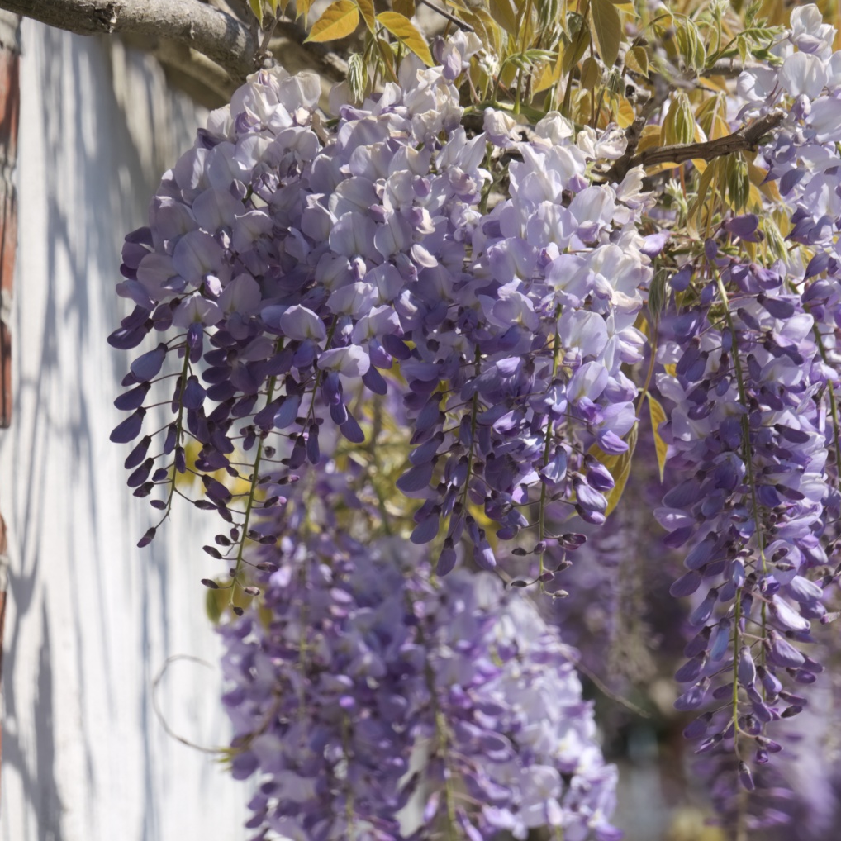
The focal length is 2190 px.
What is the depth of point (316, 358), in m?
1.036
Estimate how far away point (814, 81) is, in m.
1.082
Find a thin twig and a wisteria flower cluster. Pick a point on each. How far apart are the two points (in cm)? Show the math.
Thin twig: pixel (701, 149), depth ≈ 108.5 cm
Wisteria flower cluster: pixel (820, 406), depth ≈ 112.3 cm
Offset across the image ≈ 14.6 cm
Depth offset = 112.3 − 108.5 = 3.8 cm
Straight-line distance = √(offset across the image² + depth offset²) = √(14.6² + 3.8²) = 15.1 cm
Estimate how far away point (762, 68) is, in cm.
111.1
